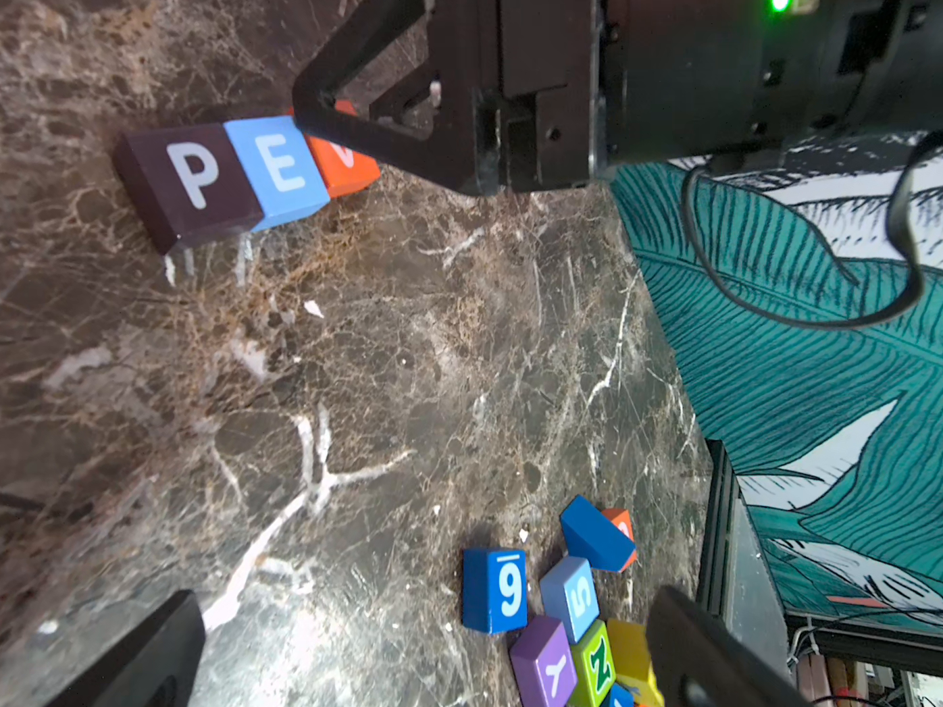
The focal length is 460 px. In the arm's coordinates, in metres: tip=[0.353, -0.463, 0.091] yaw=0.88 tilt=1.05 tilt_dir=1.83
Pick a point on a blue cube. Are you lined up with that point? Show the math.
Blue cube: pixel (594, 539)
Going straight down, the gripper lands at: (266, 581)
Offset right in the picture ≈ 0.191 m
Offset up in the picture ≈ 0.005 m
Picture right, in the arm's axes = (cos(yaw), sin(yaw)) = (cos(0.88), sin(0.88)) = (0.637, 0.771)
Picture up, in the arm's axes = (-sin(yaw), cos(yaw)) = (-0.771, 0.637)
Move = offset right × picture right + offset up × picture up = 0.191 × (0.637, 0.771) + 0.005 × (-0.771, 0.637) = (0.118, 0.150) m
New position = tip + move = (0.353, -0.463) + (0.118, 0.150) = (0.471, -0.313) m
Length of the move = √(0.118² + 0.150²) = 0.191 m
Lined up (within 0.02 m)? 0.191 ≥ 0.02, so no
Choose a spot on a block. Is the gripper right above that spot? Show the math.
Block: pixel (269, 144)
Going straight down, the gripper lands at: (266, 581)
Offset right in the picture ≈ -0.023 m
Offset up in the picture ≈ 0.128 m
Picture right, in the arm's axes = (cos(yaw), sin(yaw)) = (cos(0.88), sin(0.88)) = (0.637, 0.771)
Picture up, in the arm's axes = (-sin(yaw), cos(yaw)) = (-0.771, 0.637)
Move = offset right × picture right + offset up × picture up = -0.023 × (0.637, 0.771) + 0.128 × (-0.771, 0.637) = (-0.113, 0.064) m
New position = tip + move = (0.353, -0.463) + (-0.113, 0.064) = (0.240, -0.399) m
Length of the move = √((-0.113)² + 0.064²) = 0.130 m
Lined up (within 0.02 m)? 0.130 ≥ 0.02, so no
